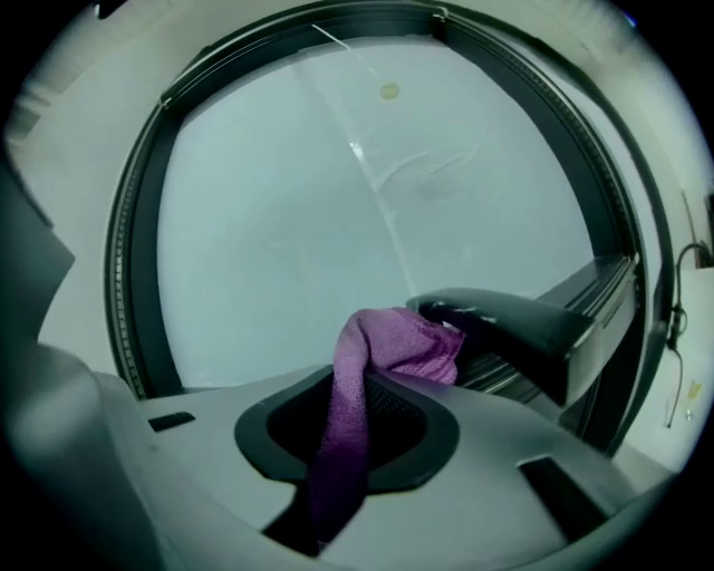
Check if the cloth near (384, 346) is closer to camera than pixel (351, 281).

Yes.

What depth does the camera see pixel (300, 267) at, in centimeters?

17.8cm.

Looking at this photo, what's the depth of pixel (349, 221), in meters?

0.174m.

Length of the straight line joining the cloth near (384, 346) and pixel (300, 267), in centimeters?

12.4cm.

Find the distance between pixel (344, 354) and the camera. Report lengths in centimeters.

10.0cm.

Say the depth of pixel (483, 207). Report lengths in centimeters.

16.2cm.

